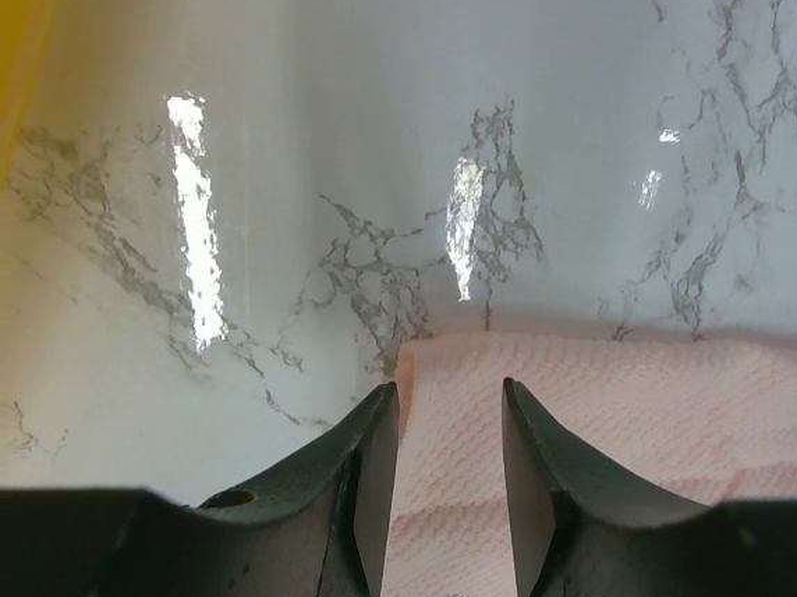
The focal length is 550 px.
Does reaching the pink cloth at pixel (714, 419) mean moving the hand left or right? Right
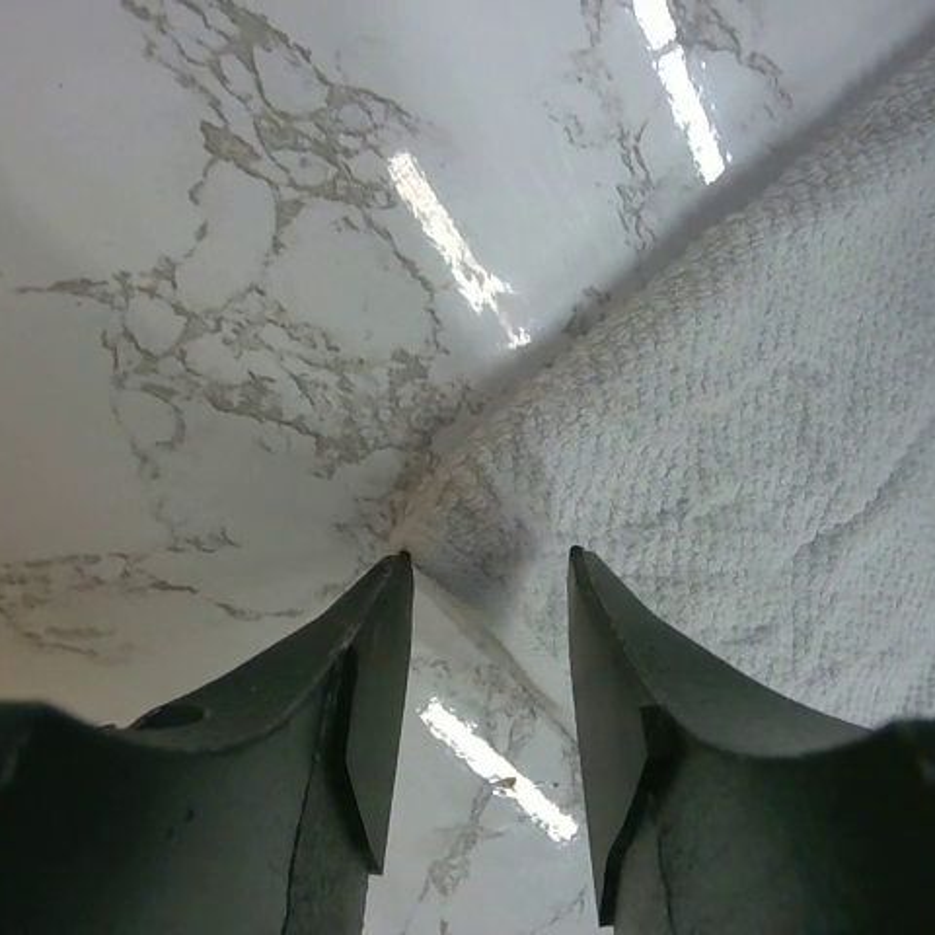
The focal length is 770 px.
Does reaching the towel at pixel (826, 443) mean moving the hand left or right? Right
